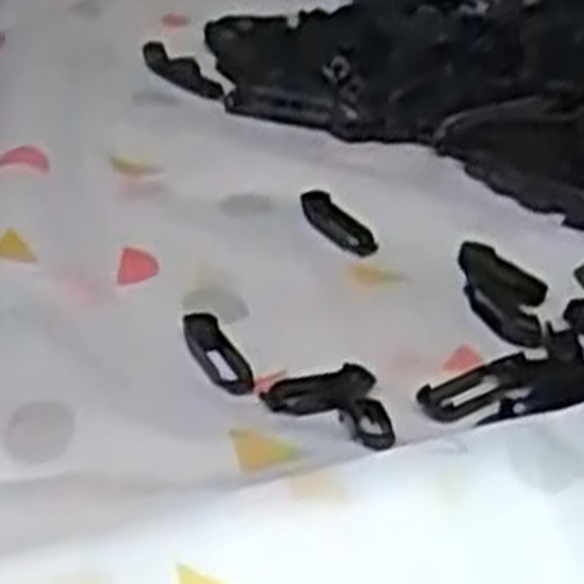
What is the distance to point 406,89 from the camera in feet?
2.720

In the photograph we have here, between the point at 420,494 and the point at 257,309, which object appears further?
the point at 257,309

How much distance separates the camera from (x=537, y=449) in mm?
485

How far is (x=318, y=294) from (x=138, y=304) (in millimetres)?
90

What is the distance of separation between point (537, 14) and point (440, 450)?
0.430 m

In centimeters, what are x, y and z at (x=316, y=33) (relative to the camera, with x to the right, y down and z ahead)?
(1.6, -17.4, 89.4)

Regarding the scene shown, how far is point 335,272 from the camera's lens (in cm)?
68.5

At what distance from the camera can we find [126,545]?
1.492ft

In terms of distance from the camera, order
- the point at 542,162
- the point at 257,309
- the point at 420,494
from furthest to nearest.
the point at 542,162
the point at 257,309
the point at 420,494

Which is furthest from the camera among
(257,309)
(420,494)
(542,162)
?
(542,162)

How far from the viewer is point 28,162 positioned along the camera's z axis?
0.708 m

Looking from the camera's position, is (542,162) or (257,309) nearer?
(257,309)

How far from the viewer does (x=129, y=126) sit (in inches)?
30.74

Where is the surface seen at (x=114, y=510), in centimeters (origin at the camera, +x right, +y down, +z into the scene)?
(-6.6, 8.1, 48.0)

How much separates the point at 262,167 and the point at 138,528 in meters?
0.334

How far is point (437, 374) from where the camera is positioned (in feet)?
2.007

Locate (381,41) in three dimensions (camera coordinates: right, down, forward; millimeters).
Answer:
(56, -160, 858)

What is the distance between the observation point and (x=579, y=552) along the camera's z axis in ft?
1.513

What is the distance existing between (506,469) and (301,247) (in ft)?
0.837

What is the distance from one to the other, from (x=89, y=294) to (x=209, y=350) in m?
0.075

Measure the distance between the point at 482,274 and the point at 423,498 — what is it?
0.249m

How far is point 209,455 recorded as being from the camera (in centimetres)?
52.9
